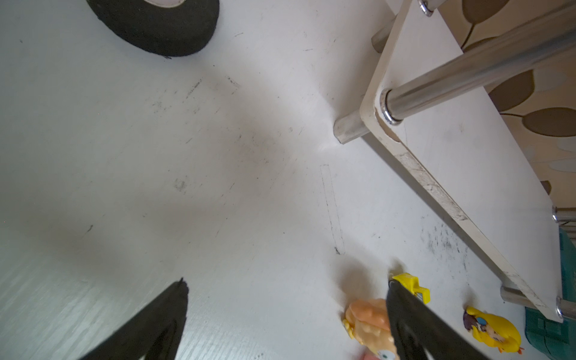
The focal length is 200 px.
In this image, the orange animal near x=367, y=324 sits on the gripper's right.
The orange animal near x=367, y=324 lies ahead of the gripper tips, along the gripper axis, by 3.7 cm.
